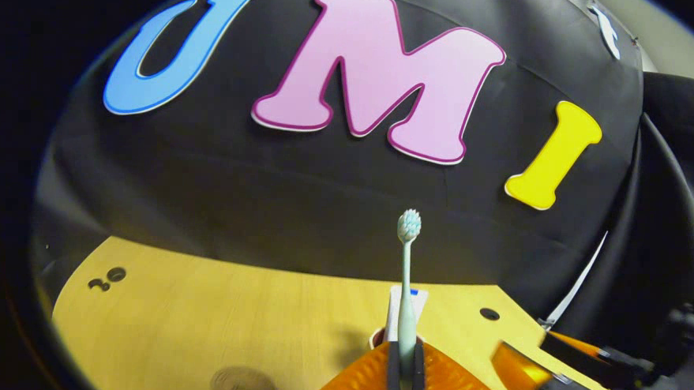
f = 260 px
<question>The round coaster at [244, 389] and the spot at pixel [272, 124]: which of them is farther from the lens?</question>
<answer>spot at pixel [272, 124]</answer>
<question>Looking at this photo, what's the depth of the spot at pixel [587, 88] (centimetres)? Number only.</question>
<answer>37</answer>
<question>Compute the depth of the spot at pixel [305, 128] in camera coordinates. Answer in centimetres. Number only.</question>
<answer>38</answer>
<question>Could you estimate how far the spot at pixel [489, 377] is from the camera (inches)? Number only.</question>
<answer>10</answer>
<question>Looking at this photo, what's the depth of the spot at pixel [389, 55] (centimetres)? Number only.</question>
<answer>34</answer>
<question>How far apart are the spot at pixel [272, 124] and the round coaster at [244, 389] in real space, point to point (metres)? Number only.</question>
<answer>0.42</answer>
